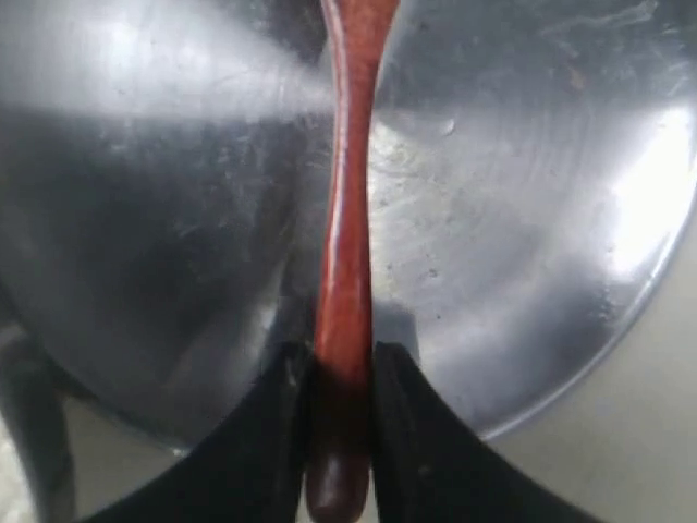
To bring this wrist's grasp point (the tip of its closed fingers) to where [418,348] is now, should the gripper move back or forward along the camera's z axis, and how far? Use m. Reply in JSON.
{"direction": "forward", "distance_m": 0.038}

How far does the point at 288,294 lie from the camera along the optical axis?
0.487 feet

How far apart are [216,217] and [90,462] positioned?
0.07 meters

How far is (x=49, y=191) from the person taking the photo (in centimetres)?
12.5

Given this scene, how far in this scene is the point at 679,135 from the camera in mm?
154

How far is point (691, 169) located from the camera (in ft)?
0.51

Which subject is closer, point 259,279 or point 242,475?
point 242,475

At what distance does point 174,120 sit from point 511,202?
0.313 ft

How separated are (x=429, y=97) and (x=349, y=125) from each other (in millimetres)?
47

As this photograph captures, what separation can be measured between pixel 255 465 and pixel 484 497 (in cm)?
2.9

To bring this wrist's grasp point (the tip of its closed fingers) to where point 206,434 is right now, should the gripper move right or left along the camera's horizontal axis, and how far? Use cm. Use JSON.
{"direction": "left", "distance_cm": 3.6}

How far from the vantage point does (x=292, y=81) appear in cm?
14.0

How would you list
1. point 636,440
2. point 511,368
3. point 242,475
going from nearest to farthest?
1. point 242,475
2. point 511,368
3. point 636,440

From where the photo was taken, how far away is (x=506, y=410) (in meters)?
0.16

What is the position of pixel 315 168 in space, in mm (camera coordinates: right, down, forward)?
(-9, -19, 145)

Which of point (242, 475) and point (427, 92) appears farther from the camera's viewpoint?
point (427, 92)

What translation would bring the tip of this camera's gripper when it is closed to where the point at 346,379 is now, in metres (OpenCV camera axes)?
(0.001, -0.005, -0.016)

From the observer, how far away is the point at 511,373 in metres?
0.16

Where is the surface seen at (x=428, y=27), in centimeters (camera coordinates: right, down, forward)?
(2.2, -5.7, 14.4)

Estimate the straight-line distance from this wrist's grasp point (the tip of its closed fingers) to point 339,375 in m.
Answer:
0.02

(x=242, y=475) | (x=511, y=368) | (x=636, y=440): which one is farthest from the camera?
(x=636, y=440)

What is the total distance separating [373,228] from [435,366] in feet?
0.15

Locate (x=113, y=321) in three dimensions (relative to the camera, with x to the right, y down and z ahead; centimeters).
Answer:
(-5.7, 2.0, 13.3)

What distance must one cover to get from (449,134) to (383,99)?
2.1 centimetres

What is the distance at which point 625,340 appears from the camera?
0.18 meters

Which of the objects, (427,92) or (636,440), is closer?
(427,92)

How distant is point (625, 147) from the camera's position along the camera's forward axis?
156 mm
